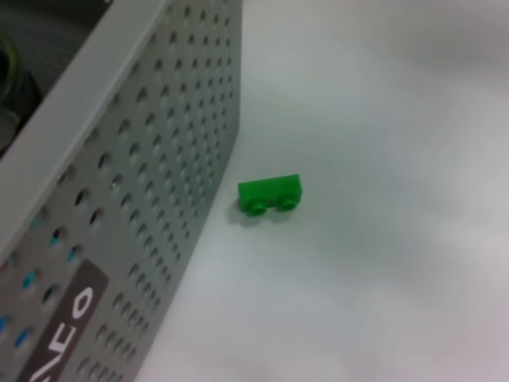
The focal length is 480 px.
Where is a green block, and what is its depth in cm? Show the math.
Pixel: (276, 192)
Endpoints: (240, 200), (301, 191)
Span in the image = √((301 − 240)² + (200 − 191)²) = 62 px
True span ≈ 3.1 cm
Distance = focal length × true span / span in the image = 480 × 3.1 / 62 = 24.0 cm
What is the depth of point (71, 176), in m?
0.101
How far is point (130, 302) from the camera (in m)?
0.160
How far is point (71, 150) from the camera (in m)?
0.083
